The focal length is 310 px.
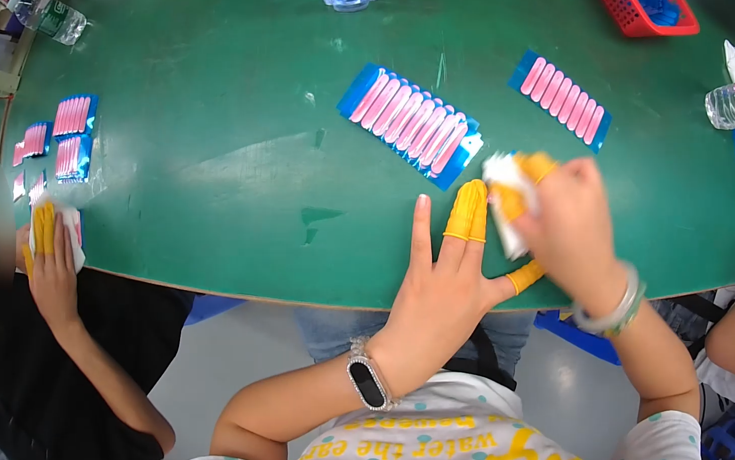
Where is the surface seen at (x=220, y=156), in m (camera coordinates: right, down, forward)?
(-0.148, -0.072, 0.279)

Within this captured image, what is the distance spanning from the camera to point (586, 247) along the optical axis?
18.7cm

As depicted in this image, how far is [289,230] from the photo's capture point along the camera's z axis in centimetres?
27.6

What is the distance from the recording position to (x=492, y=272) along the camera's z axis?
10.16 inches

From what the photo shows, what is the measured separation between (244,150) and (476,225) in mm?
223

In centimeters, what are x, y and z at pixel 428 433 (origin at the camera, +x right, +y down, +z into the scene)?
(4.7, 17.7, 22.4)

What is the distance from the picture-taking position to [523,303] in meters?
0.26

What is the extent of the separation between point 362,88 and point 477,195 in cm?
13.9

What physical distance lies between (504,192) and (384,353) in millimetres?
162

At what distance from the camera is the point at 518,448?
179mm

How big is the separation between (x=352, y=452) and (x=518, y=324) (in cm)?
34.4

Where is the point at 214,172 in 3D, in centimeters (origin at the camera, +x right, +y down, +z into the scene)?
(-15.5, -5.6, 28.1)

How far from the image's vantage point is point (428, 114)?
0.25m

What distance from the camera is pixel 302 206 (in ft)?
0.90

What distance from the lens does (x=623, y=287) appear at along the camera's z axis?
0.607 feet

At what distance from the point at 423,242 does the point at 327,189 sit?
0.317ft

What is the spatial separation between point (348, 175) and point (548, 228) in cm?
17.0

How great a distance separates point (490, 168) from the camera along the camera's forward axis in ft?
0.81
